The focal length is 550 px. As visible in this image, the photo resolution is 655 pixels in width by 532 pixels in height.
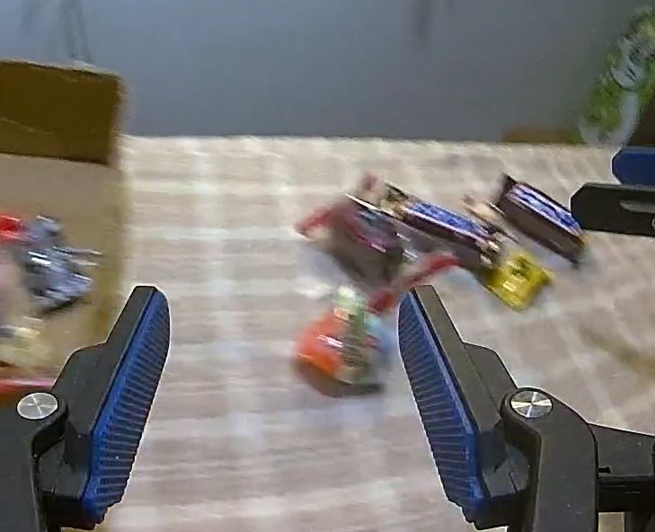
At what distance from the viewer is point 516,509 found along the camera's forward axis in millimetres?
73

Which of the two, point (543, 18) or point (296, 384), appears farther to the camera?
point (543, 18)

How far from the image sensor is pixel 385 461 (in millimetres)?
233

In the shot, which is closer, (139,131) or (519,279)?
(519,279)

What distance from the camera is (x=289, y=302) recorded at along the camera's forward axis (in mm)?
282

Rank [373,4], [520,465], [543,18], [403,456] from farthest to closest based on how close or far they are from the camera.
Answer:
[543,18] → [373,4] → [403,456] → [520,465]

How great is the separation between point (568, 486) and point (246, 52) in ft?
2.45

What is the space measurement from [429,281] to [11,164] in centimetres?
25.6

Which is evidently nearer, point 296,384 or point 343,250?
point 296,384

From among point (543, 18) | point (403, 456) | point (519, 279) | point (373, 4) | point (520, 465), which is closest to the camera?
point (520, 465)

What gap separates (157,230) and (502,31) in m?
0.75

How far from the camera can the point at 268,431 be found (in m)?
0.23

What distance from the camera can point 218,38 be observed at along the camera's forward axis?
0.70 metres

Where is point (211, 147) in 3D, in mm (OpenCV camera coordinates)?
(-76, -77, 352)

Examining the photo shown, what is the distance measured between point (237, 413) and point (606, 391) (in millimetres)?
204

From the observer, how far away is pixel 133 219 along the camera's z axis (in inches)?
11.50

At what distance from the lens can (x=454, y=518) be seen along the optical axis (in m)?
0.22

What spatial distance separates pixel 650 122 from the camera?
2.991 feet

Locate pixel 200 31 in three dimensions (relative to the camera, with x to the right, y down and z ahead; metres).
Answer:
(-0.170, -0.312, 0.680)

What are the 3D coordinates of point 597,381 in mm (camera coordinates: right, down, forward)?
(155, 73, 290)

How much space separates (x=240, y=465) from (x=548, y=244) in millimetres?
256

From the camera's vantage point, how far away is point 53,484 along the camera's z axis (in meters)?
0.07

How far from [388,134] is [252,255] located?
26.08 inches
